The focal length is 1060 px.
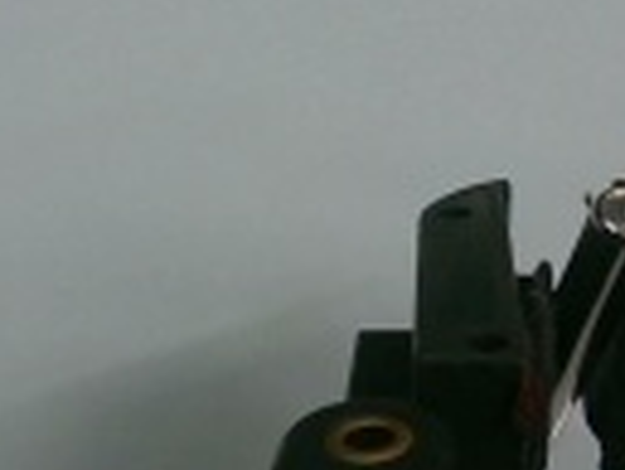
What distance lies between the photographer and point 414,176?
17.2 centimetres

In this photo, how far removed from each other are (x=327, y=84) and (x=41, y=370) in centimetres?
6.9

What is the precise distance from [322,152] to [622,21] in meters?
0.074

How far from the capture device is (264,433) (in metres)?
0.141

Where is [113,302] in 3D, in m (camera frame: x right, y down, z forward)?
(-0.027, 0.009, 0.151)

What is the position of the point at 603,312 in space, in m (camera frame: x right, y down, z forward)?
(0.024, 0.006, 0.086)

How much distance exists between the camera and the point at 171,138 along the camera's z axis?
170 mm

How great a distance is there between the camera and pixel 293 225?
0.533ft

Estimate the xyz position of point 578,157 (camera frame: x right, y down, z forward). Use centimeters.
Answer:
(4.7, -1.4, 17.9)

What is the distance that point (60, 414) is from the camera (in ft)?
0.459

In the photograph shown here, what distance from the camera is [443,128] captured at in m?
0.179

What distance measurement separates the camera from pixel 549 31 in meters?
0.199

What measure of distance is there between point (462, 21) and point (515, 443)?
0.435 ft

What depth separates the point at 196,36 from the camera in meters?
0.185

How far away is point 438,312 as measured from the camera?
8.1 cm
